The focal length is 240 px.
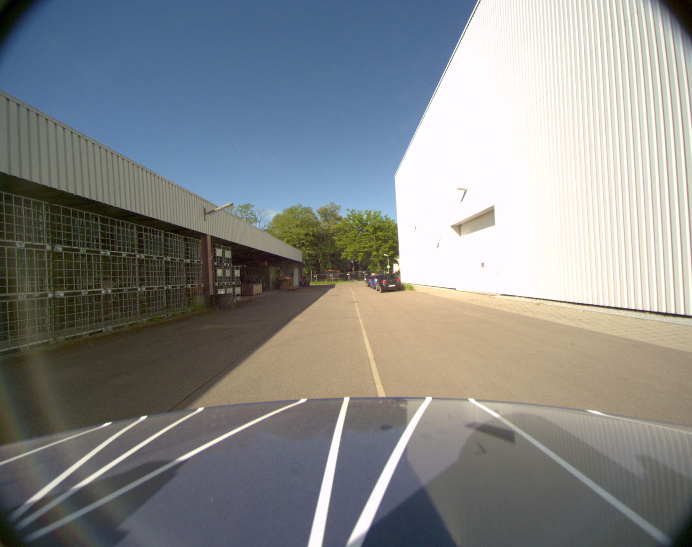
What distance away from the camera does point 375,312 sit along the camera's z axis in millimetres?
10913

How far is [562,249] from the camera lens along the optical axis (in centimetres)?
802

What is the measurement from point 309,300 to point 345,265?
44497 mm

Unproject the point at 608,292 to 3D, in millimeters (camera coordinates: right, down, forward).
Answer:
(7161, 438, 6652)

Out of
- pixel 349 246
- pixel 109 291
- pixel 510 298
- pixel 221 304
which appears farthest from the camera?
pixel 349 246

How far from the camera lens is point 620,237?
6.28 meters

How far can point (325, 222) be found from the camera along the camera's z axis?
58.0 metres

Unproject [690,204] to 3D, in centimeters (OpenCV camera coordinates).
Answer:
(706, -147, 500)

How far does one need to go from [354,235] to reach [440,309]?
40.3 meters

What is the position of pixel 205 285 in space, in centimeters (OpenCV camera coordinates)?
(-737, 47, 1268)

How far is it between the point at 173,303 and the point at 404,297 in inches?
485

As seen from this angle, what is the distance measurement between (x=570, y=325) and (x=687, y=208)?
10.5 feet

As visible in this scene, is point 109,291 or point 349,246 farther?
point 349,246

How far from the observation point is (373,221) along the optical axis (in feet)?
169

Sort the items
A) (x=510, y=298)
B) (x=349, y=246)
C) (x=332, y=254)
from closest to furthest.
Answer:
(x=510, y=298) < (x=349, y=246) < (x=332, y=254)

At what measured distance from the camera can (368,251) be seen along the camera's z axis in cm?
5298

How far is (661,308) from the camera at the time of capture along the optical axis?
5.57 meters

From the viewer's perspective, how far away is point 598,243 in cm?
683

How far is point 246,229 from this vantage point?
17.4m

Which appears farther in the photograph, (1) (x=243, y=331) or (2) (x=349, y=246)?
(2) (x=349, y=246)

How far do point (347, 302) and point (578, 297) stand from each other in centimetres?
1051

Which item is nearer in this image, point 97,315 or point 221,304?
point 97,315

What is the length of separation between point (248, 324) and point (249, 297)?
1211 centimetres
